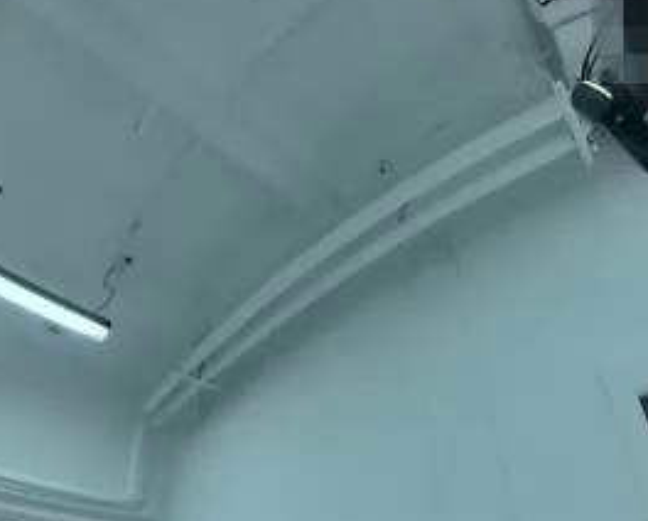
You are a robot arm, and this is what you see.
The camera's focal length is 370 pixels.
Report the depth value at the point at (322, 465).
1.89 metres.
Could you estimate how far the point at (312, 97) is from the camera?
2.13 metres.
Quick one: the point at (266, 232) nearer the lens than the point at (305, 433)? (yes/no)
No.
